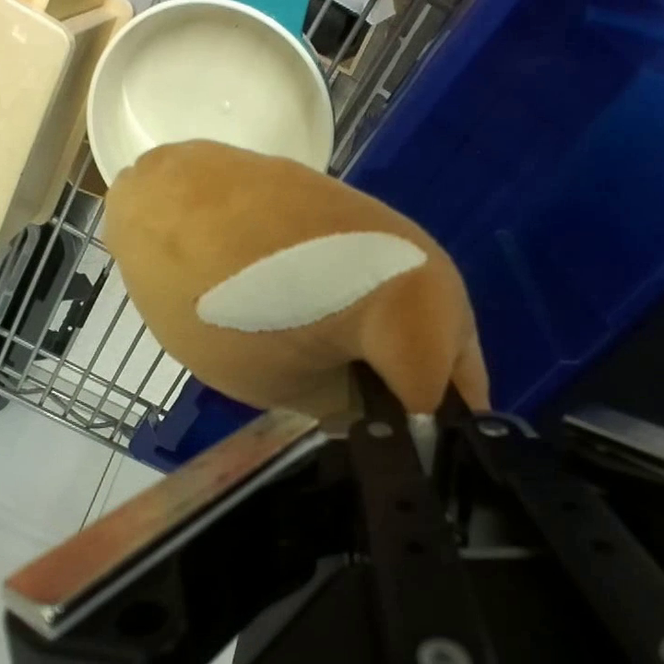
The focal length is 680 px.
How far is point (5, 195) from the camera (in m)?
0.314
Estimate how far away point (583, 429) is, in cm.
12.4
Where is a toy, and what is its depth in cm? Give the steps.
Position in the image: (248, 207)
Endpoints: (103, 238), (478, 337)
Apparent size = √((478 − 103)² + (337 − 238)²) = 388 px
True size ≈ 9.2 cm
Distance from the camera = focal length × true size ÷ apparent size = 680 × 9.2 ÷ 388 = 16.1 cm
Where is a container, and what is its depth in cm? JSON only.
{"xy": [617, 212], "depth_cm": 33.6}
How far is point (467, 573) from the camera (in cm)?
8.3
